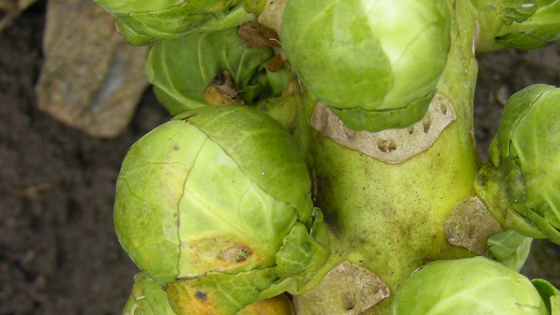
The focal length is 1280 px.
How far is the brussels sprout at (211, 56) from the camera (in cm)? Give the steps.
Opposite edges: (154, 93), (289, 74)
True span ≈ 3.4 cm
Apparent span = √((289 − 154)² + (93 − 74)²) = 136 px
Distance = focal length × true span / apparent span = 1280 × 3.4 / 136 = 32.0 cm
